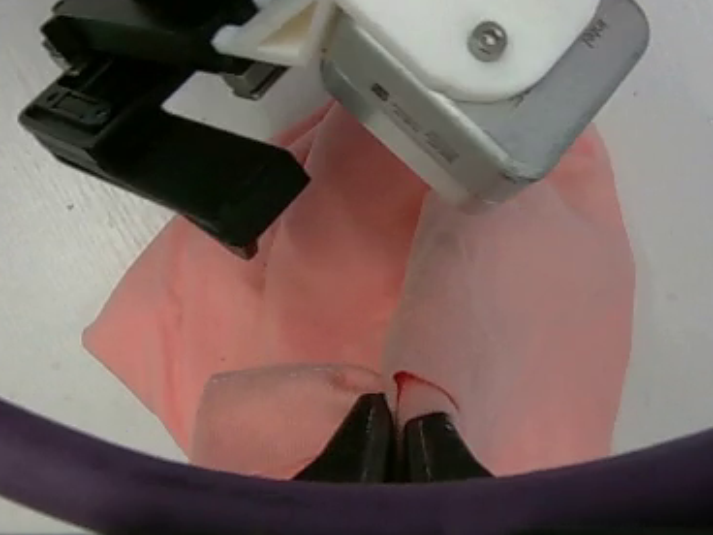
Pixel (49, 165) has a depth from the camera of 358 millimeters.
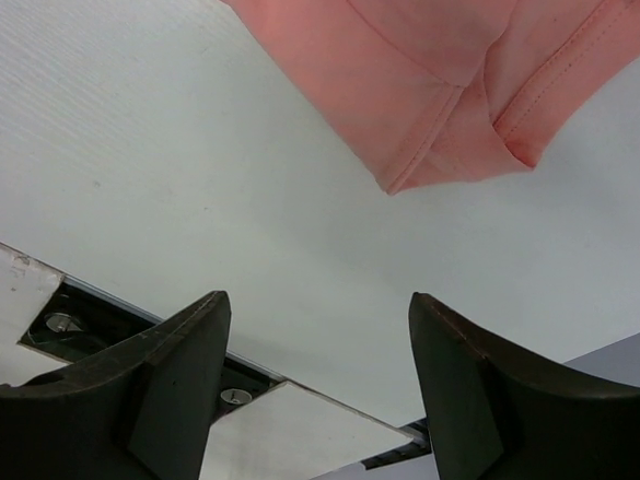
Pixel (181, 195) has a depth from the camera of 249 millimeters.
